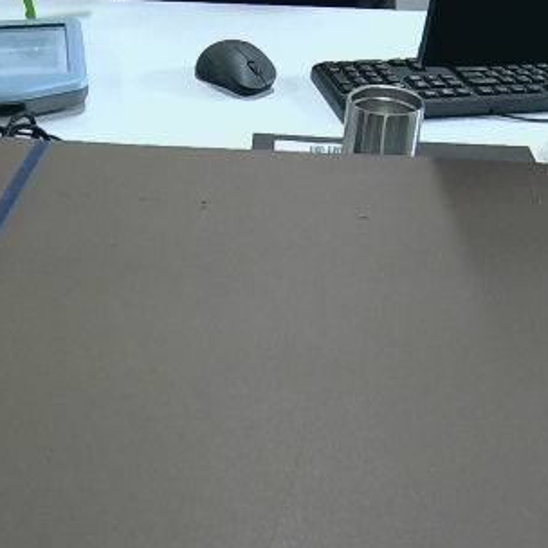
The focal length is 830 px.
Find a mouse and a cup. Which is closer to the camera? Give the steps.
Mouse: at (231, 63), depth ≈ 92.8 cm
Cup: at (383, 112), depth ≈ 60.1 cm
Compare the depths: 60.1 < 92.8
Closer to the camera: cup
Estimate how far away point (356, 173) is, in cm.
56.0
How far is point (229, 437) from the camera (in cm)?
36.2
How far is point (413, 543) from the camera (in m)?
0.32
